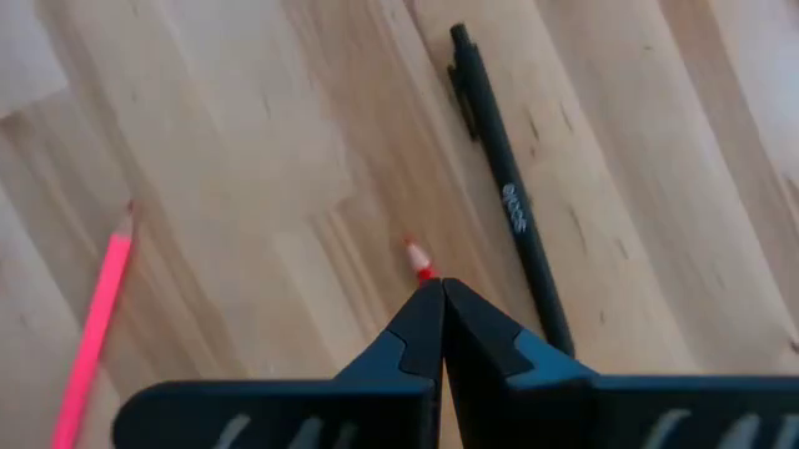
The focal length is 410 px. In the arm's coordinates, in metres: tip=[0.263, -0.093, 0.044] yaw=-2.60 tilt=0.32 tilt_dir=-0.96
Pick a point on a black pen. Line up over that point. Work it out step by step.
Black pen: pixel (507, 198)
Spot straight below the gripper: (436, 265)
Offset right in the picture ≈ 0.027 m
Offset up in the picture ≈ 0.027 m
Picture right, in the arm's axes = (cos(yaw), sin(yaw)) = (cos(-2.60), sin(-2.60)) = (-0.857, -0.516)
Picture up, in the arm's axes = (-sin(yaw), cos(yaw)) = (0.516, -0.857)
Move = offset right × picture right + offset up × picture up = 0.027 × (-0.857, -0.516) + 0.027 × (0.516, -0.857) = (-0.009, -0.037) m
New position = tip + move = (0.263, -0.093) + (-0.009, -0.037) = (0.254, -0.130) m
Length of the move = √((-0.009)² + (-0.037)²) = 0.038 m
Lined up already (within 0.02 m)? 0.038 ≥ 0.02, so no
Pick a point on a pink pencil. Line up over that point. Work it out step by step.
Pink pencil: pixel (96, 327)
Spot straight below the gripper: (436, 265)
Offset right in the picture ≈ -0.139 m
Offset up in the picture ≈ -0.026 m
Picture right, in the arm's axes = (cos(yaw), sin(yaw)) = (cos(-2.60), sin(-2.60)) = (-0.857, -0.516)
Picture up, in the arm's axes = (-sin(yaw), cos(yaw)) = (0.516, -0.857)
Move = offset right × picture right + offset up × picture up = -0.139 × (-0.857, -0.516) + (-0.026) × (0.516, -0.857) = (0.106, 0.094) m
New position = tip + move = (0.263, -0.093) + (0.106, 0.094) = (0.369, 0.001) m
Length of the move = √(0.106² + 0.094²) = 0.142 m
Lined up already (within 0.02 m)? 0.142 ≥ 0.02, so no
